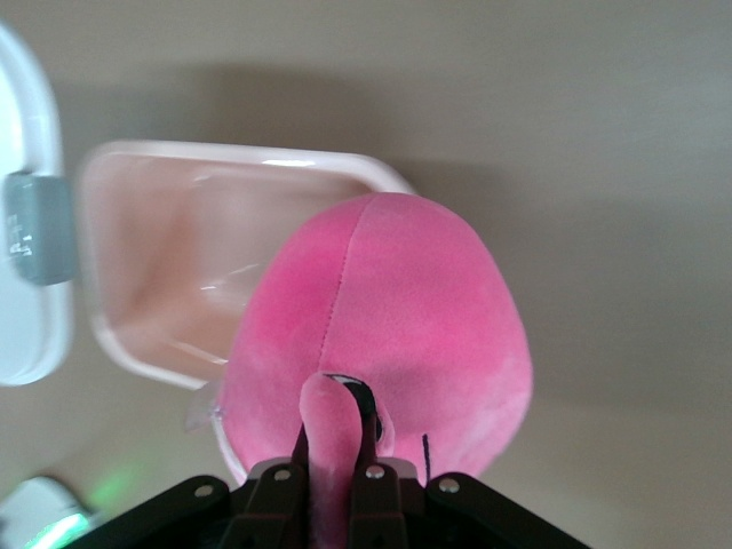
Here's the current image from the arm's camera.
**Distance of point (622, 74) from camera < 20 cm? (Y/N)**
N

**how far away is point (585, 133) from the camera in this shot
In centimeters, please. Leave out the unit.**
39.8

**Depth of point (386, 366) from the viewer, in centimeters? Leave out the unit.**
17.5

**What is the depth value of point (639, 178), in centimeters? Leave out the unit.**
39.4

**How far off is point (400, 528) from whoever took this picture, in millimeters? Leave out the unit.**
88

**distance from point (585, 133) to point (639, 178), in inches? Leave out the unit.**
2.5

